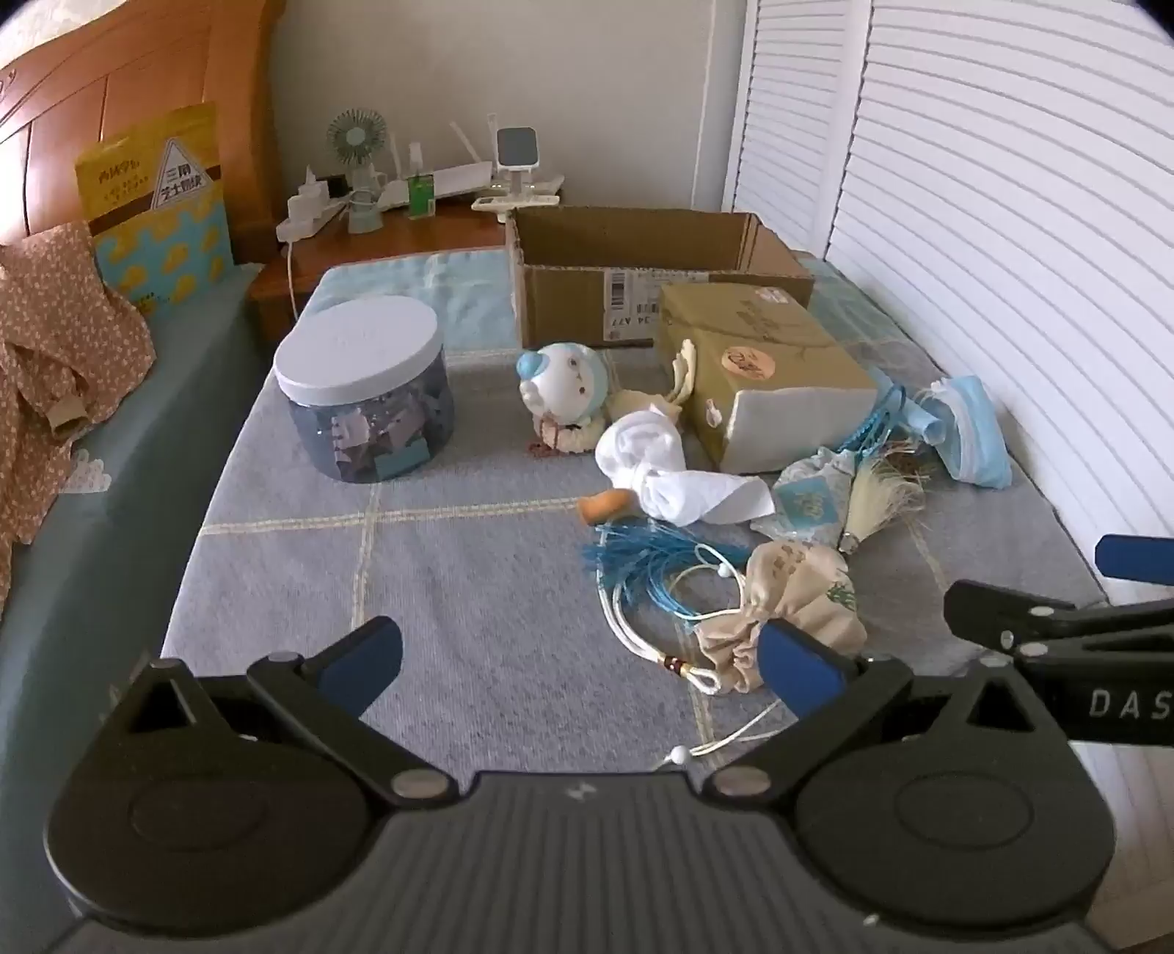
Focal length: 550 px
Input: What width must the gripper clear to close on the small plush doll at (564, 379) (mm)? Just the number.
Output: 47
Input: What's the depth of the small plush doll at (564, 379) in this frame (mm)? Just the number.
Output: 282
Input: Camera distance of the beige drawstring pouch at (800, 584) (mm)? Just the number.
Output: 217
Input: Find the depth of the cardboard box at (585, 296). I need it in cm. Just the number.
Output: 35.8
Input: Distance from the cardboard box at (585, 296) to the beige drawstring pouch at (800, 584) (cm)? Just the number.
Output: 24.1
